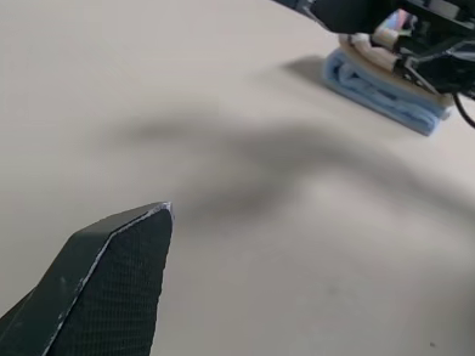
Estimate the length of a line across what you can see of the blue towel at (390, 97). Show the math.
Physical size ~ 14.6 cm
Edges: (324, 63), (439, 122)
Apparent size = sqrt((439 - 324)**2 + (122 - 63)**2) = 129 px
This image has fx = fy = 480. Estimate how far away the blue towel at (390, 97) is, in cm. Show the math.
Depth = focal length * physical size / apparent size = 480 * 14.6 / 129 = 54.3 cm
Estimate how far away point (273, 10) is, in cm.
79.2
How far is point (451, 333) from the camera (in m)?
0.263
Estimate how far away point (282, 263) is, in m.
0.259
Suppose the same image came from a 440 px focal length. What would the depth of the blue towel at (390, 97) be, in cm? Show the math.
Depth = focal length * physical size / apparent size = 440 * 14.6 / 129 = 49.8 cm
